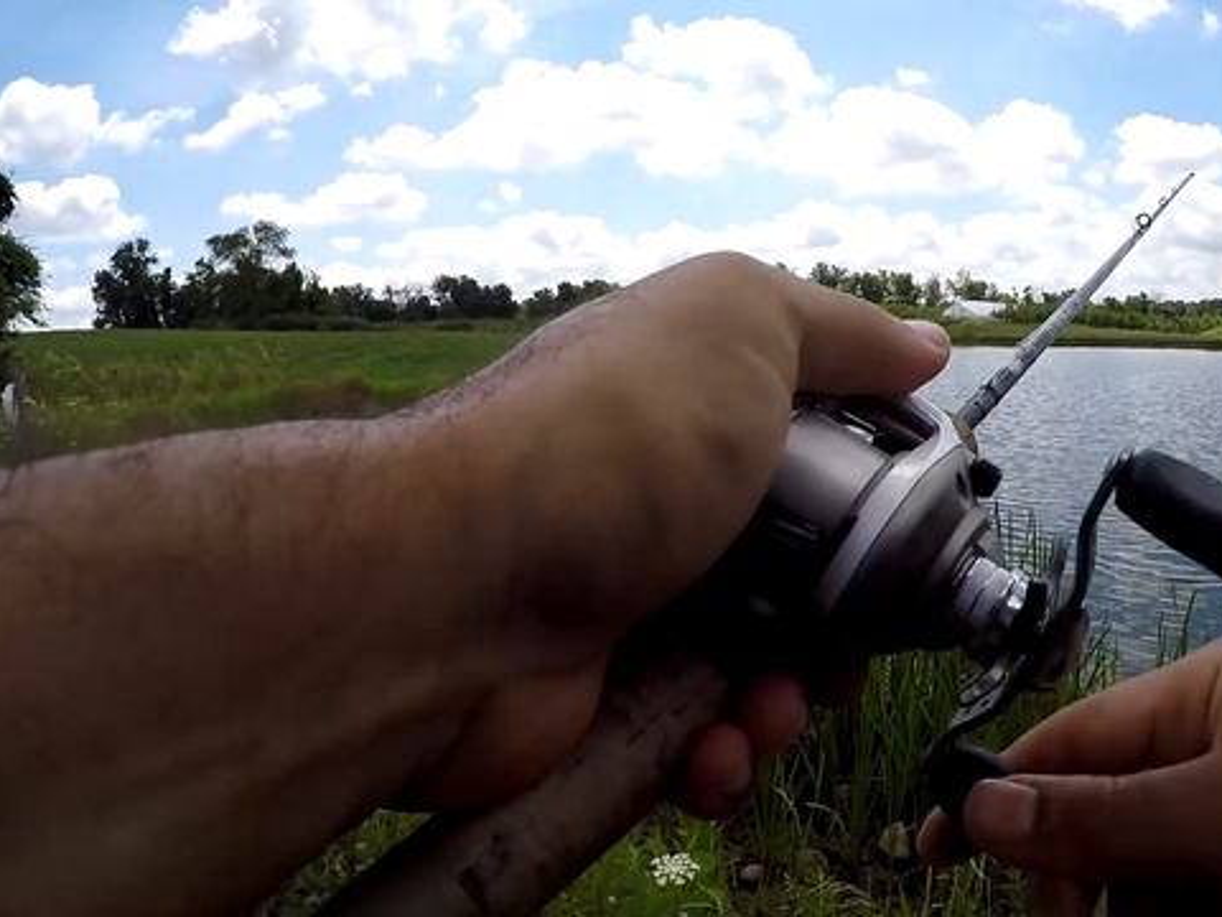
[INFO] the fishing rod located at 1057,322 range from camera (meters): 4.35
